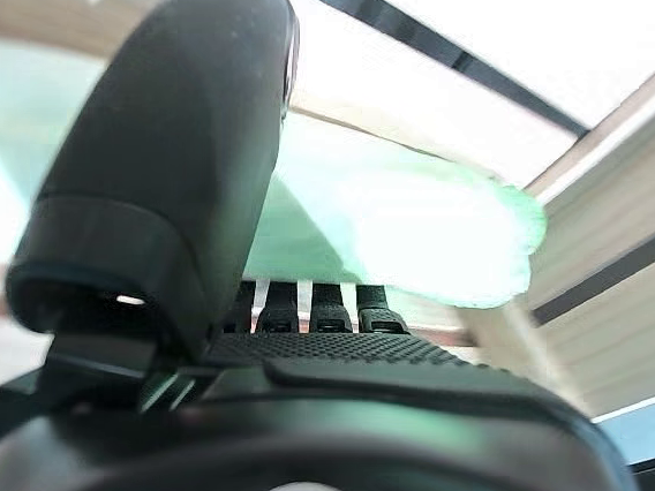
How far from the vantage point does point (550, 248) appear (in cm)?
23.8

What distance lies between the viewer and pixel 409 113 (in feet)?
0.582

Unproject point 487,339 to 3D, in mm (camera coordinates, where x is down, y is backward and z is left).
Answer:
(65, -255, -110)

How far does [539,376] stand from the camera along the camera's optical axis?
23.1cm

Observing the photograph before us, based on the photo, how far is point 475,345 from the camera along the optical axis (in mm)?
257

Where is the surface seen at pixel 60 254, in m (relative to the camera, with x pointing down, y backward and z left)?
(0.001, -0.042, 0.034)

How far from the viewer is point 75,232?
0.044 m

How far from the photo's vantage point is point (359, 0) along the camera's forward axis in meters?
0.135

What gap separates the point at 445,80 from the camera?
0.168 m

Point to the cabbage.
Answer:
(418, 231)

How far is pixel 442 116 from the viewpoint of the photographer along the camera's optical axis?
0.597 feet
